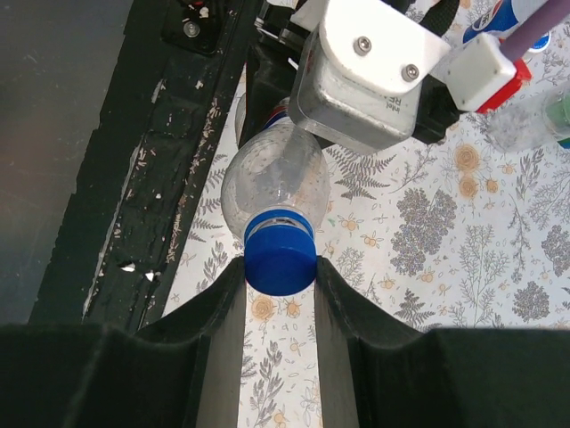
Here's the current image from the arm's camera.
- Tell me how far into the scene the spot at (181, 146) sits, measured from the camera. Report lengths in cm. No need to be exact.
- Approx. 44 cm
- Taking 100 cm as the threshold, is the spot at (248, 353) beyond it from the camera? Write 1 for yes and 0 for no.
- 0
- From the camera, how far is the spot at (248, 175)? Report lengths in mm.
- Approx. 186 mm
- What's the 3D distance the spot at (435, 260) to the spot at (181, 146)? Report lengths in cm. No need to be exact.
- Approx. 37 cm
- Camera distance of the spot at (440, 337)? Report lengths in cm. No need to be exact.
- Approx. 3 cm
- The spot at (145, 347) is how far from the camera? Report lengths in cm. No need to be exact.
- Approx. 4 cm
